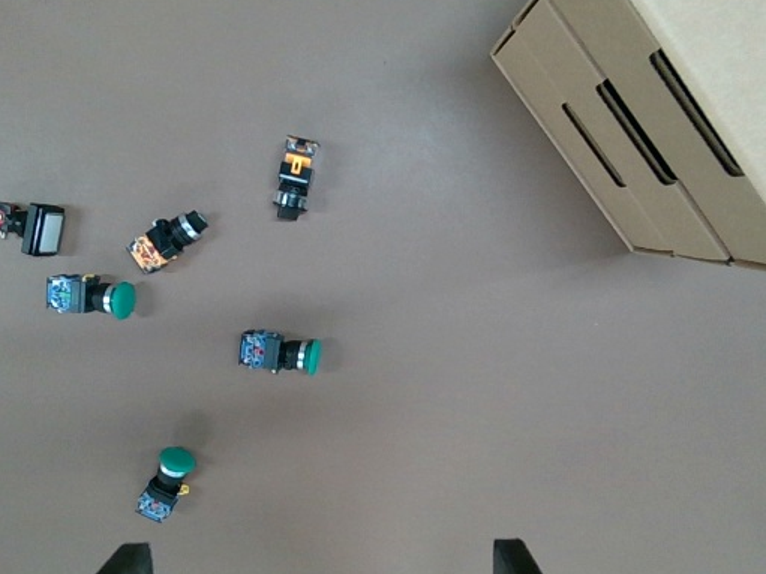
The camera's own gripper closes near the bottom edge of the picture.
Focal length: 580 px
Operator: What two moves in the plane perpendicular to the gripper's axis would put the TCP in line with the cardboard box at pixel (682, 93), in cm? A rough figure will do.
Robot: 19 centimeters to the right and 18 centimeters up
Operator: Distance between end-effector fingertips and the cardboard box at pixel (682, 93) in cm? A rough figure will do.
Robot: about 32 centimeters
